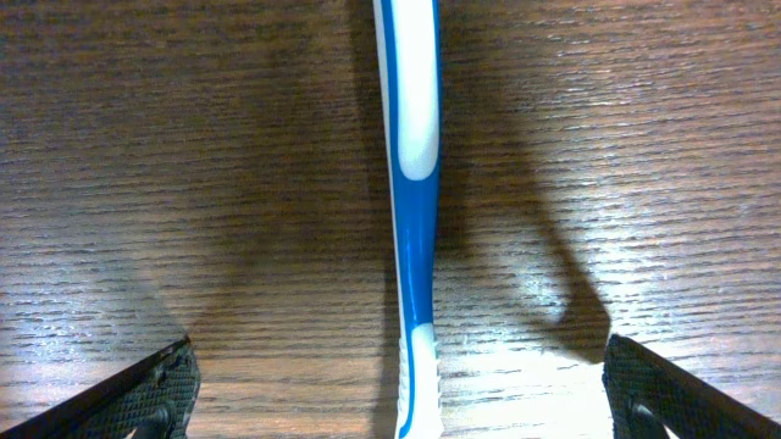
Gripper-to-toothbrush alignment offset, please.
Shift 3 millimeters to the right and 74 millimeters up.
How far is the toothbrush from me, looking through this camera?
It's 62 millimeters away.
